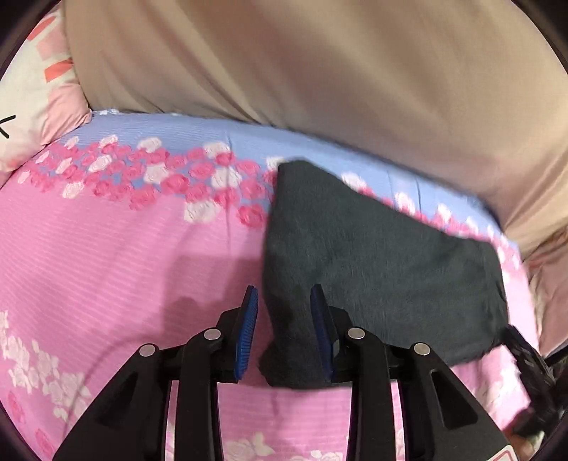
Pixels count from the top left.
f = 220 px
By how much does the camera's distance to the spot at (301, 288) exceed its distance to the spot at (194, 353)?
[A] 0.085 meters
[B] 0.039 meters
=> [A] 0.085 meters
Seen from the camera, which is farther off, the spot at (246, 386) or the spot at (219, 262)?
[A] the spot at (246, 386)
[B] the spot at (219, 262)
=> [B] the spot at (219, 262)
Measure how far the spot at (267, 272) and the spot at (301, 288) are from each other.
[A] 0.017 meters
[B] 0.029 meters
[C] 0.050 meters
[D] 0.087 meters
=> [B] 0.029 meters
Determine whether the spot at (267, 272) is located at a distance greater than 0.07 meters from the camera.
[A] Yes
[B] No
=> [A] Yes
